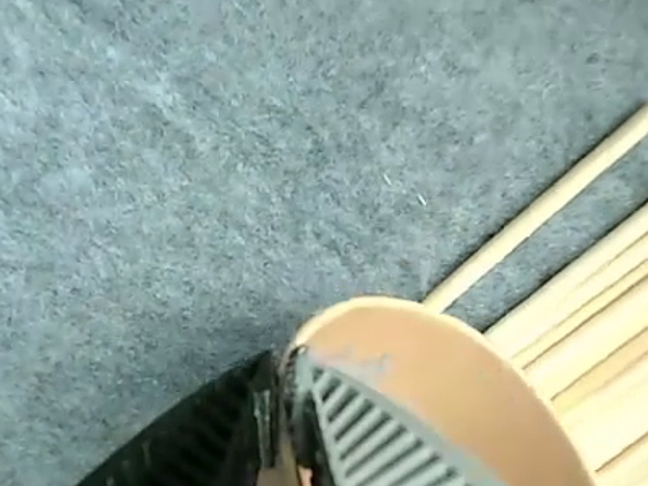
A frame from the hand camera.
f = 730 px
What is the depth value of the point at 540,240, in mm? Roughly 193 mm from the viewpoint.
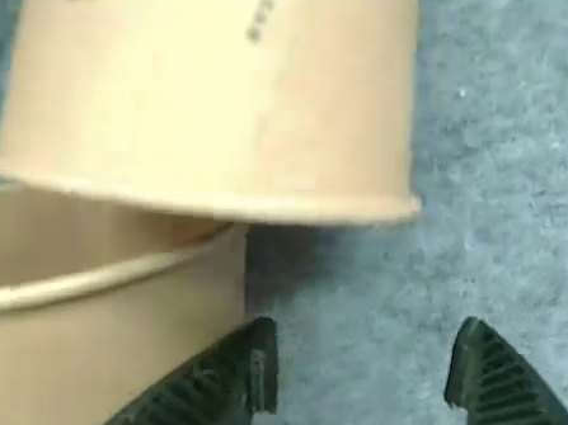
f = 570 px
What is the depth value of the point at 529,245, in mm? Roughly 149 mm from the viewpoint.
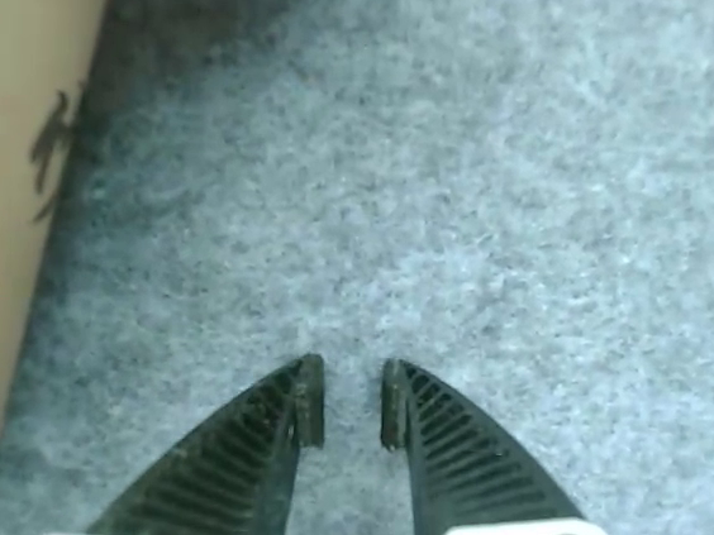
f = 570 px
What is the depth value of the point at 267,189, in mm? Roughly 127 mm from the viewpoint.
